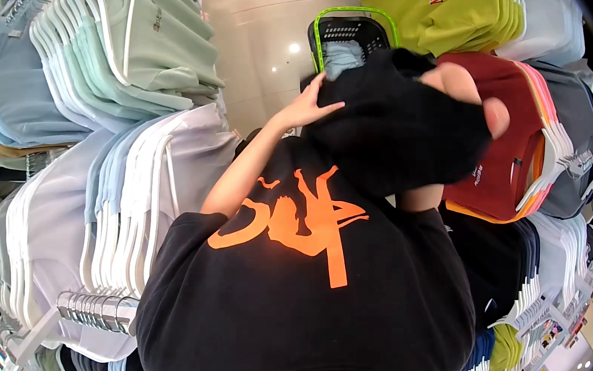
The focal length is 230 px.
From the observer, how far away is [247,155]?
36.2 centimetres

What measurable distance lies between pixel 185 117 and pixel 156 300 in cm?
36.7

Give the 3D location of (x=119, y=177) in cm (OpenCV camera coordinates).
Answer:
(-29.2, -1.7, 30.4)

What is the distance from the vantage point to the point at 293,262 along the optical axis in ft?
0.708

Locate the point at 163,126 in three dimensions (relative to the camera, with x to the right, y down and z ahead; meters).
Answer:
(-0.245, -0.114, 0.373)

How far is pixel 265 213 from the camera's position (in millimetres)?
260

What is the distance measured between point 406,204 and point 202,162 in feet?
1.544

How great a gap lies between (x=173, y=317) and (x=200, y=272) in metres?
0.057

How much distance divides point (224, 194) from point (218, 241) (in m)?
0.113

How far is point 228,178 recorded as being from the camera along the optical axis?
0.356 meters

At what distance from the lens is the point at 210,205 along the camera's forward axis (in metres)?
0.342

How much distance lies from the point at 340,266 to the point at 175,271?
0.174m

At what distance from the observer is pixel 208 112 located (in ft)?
1.775

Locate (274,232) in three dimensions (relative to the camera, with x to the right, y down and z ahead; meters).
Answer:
(-0.023, 0.049, 0.240)

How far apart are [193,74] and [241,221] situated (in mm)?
465

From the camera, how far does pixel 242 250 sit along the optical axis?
223 mm

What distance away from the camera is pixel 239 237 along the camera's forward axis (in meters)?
0.235

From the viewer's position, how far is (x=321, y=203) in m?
0.306
